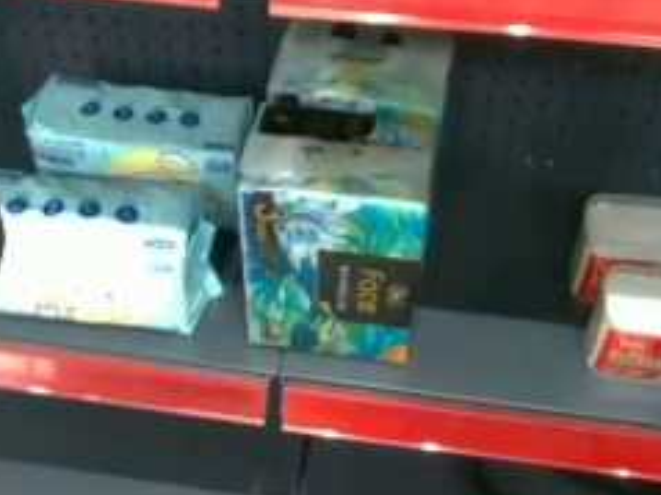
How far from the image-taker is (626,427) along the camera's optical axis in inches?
27.93

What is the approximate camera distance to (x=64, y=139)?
0.75 m

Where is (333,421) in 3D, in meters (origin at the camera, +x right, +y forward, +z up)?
(0.003, 0.726, -0.140)

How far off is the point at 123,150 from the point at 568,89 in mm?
380

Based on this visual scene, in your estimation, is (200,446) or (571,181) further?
(200,446)

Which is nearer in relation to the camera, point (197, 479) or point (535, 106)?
point (535, 106)

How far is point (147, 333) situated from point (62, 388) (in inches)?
3.29

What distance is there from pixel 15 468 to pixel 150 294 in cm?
43.5

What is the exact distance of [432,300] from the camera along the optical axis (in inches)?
31.13

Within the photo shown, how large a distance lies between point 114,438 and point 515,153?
1.879 feet

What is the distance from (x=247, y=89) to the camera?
2.636 feet

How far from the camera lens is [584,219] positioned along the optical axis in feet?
2.50

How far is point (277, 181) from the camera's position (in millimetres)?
610

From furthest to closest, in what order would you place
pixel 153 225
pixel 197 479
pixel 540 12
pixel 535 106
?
1. pixel 197 479
2. pixel 535 106
3. pixel 153 225
4. pixel 540 12

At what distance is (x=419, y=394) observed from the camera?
2.355ft

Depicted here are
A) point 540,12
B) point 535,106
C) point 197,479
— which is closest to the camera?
point 540,12

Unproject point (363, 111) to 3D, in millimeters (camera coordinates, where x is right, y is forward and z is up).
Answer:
(25, 659, 99)

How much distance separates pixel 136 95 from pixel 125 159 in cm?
7.3

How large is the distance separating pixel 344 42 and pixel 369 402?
284 mm

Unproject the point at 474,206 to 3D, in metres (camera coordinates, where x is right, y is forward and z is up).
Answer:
(0.134, 0.844, 0.038)

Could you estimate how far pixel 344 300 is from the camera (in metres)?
0.69

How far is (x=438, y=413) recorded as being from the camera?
711 mm

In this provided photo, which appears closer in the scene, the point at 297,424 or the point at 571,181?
the point at 297,424
